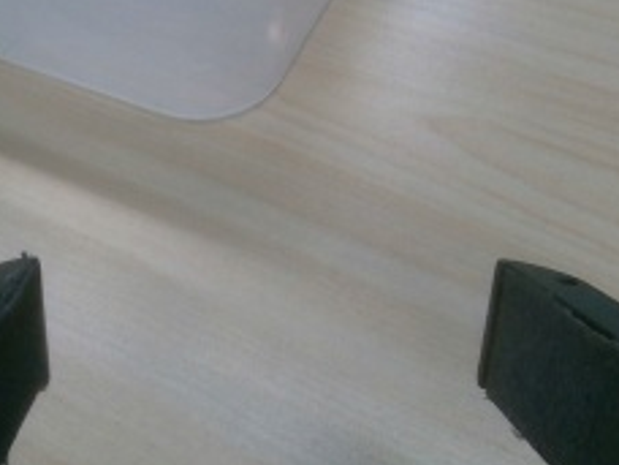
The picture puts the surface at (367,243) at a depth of 0.17 meters.
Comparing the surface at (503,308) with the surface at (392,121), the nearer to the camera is the surface at (503,308).
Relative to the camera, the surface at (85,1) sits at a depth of 0.22 meters.
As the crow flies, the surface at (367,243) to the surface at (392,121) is 0.05 meters.
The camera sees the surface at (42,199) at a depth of 0.17 meters.
